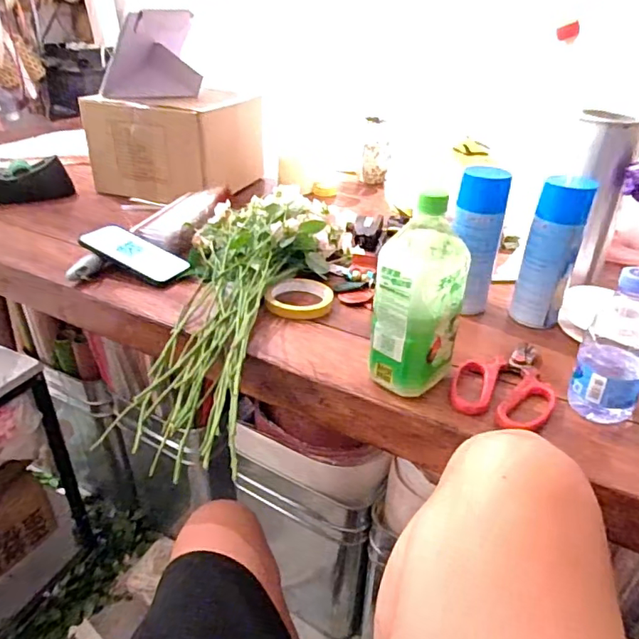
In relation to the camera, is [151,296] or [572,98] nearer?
[151,296]

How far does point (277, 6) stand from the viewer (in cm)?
195.7

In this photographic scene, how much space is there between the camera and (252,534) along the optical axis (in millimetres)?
750

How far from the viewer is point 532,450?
0.419 meters

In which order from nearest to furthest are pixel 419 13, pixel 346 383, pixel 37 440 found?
1. pixel 346 383
2. pixel 37 440
3. pixel 419 13

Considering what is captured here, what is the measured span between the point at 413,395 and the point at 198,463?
0.635m

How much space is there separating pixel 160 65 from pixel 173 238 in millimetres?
448

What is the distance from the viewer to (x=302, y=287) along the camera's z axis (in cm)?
77.6

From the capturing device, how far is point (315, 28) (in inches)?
76.18

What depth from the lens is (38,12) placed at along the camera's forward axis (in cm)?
205.4

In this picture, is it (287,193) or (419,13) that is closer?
(287,193)

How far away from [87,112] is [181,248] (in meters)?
0.413

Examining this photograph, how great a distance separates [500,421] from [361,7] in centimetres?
176.4

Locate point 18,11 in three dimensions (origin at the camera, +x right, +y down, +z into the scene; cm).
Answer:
(-114.1, -116.8, 199.1)

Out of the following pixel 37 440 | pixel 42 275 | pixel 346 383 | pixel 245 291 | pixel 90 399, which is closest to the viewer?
pixel 346 383

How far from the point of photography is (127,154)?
1.075m

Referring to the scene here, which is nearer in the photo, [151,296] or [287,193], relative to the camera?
[151,296]

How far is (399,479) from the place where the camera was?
0.796 meters

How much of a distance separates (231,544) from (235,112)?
0.846 m

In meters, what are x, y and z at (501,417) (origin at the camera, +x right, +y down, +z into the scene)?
(0.190, 0.102, 0.548)

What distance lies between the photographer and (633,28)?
3.910 feet

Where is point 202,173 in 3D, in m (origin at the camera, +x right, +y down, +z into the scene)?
(-0.232, -0.290, 1.042)

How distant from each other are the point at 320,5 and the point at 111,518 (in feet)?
6.011
